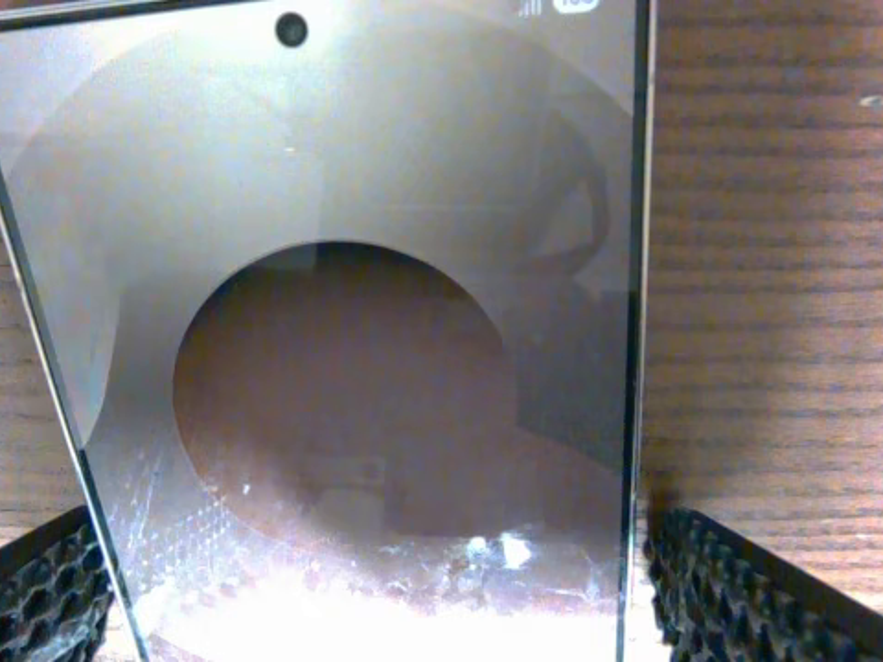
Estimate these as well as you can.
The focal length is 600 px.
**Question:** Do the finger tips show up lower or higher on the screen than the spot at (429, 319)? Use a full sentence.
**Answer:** In the shot, the finger tips appear lower than the spot at (429, 319).

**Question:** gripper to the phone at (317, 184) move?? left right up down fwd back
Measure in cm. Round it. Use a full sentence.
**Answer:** The end effector reaches the phone at (317, 184) with its fingertips after moving 1 cm to the left, 6 cm up and 0 cm forward.

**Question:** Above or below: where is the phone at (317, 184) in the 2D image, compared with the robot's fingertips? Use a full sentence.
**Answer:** In the 2D image, the phone at (317, 184) is above the robot's fingertips.

